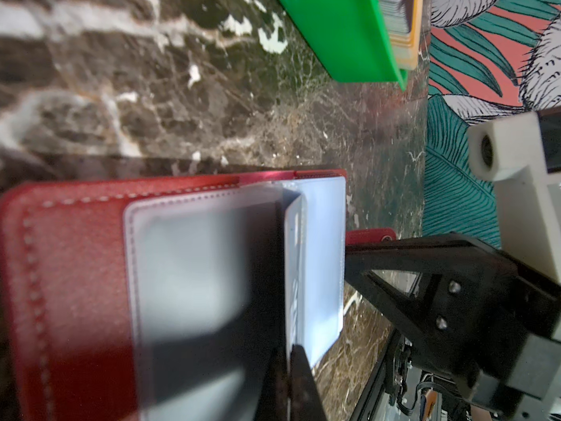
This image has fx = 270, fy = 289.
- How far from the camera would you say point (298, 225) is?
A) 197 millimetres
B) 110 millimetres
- B
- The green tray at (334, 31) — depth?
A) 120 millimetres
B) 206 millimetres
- A
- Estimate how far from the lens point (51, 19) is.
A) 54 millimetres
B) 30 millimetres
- A
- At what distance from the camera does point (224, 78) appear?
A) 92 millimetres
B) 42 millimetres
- A
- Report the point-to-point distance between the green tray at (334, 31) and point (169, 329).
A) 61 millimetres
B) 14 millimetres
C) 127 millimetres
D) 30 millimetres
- C
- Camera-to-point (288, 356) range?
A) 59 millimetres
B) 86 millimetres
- B
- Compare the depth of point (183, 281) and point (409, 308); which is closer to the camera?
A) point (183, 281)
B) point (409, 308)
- A
